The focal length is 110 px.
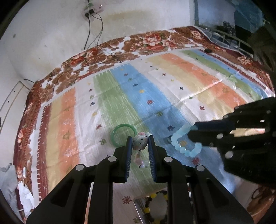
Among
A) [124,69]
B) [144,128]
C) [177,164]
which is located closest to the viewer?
[177,164]

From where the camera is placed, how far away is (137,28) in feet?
2.608

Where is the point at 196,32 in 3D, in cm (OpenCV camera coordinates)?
(61.7, -89.5, 77.5)

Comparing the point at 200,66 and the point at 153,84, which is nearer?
the point at 153,84

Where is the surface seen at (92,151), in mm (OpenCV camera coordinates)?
(-139, 110, 273)

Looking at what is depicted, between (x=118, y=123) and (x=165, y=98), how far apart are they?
0.182 meters

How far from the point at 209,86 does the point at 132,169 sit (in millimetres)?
434

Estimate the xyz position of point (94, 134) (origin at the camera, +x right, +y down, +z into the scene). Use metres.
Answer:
(-0.143, 0.064, 0.311)

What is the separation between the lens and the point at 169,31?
2.549 ft

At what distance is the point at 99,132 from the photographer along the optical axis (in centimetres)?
31.3

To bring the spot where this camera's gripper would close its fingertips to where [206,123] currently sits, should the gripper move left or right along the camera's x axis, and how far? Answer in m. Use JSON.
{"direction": "right", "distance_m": 0.084}

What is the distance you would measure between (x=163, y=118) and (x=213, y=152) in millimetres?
182

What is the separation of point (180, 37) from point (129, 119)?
3.290 ft

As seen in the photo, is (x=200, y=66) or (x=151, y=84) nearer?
(x=151, y=84)

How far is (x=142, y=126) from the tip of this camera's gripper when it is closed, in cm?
17.7

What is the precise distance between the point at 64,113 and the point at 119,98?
269 millimetres

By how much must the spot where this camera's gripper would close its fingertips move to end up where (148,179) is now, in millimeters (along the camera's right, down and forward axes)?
(22, 119, 83)

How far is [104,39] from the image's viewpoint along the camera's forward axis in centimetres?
76.5

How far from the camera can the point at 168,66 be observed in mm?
507

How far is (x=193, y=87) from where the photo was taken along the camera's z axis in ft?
1.262

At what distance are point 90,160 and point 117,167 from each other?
238 mm

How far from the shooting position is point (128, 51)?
2.348 ft

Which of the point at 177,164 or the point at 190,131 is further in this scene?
the point at 190,131

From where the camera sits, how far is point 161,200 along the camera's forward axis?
0.173 m

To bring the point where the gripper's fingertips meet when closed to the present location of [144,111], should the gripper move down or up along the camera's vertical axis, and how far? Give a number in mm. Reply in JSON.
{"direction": "up", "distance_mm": 42}

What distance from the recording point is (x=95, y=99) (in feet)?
1.362

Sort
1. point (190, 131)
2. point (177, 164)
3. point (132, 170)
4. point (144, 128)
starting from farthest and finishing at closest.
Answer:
point (144, 128) → point (132, 170) → point (190, 131) → point (177, 164)
